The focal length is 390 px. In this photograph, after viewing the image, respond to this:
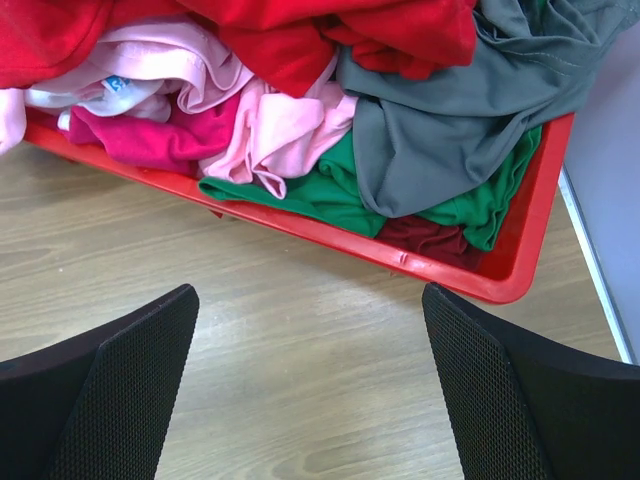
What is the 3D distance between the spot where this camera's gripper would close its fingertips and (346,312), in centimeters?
16.4

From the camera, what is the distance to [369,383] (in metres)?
0.29

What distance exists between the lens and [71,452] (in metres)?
0.08

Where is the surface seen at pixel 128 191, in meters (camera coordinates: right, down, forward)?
(-0.169, -0.044, 0.339)

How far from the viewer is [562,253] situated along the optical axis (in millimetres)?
311

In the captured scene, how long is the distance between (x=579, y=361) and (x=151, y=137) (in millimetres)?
244

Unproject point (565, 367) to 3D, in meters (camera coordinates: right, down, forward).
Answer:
(0.044, 0.023, 0.071)

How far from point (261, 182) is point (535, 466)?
207 mm

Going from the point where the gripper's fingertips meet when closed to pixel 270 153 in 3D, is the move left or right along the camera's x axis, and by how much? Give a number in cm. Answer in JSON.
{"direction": "left", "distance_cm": 2.5}

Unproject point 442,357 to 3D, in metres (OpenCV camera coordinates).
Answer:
(0.039, 0.038, 0.128)

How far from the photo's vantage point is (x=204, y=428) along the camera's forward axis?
11.56 inches

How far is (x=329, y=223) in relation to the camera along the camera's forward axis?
243mm

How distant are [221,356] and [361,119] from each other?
204 millimetres

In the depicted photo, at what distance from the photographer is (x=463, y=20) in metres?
0.19

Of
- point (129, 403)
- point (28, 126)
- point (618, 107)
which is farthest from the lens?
point (618, 107)

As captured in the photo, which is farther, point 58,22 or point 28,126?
point 28,126

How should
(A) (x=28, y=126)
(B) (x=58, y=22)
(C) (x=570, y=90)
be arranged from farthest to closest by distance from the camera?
1. (A) (x=28, y=126)
2. (C) (x=570, y=90)
3. (B) (x=58, y=22)

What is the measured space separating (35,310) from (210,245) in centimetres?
15.4

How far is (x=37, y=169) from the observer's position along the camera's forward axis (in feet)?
1.14

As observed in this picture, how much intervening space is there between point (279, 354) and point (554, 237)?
239 mm

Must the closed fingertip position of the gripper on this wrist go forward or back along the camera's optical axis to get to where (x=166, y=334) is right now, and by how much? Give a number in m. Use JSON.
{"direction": "back", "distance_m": 0.027}

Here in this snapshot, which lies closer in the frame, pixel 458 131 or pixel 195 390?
pixel 458 131

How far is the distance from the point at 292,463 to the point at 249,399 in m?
0.06

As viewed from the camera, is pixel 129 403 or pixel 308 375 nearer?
pixel 129 403

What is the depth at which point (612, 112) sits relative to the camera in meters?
0.30

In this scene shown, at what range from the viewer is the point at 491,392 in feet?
0.30

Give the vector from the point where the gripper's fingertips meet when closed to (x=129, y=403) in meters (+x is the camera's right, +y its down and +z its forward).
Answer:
(-0.043, 0.021, -0.050)
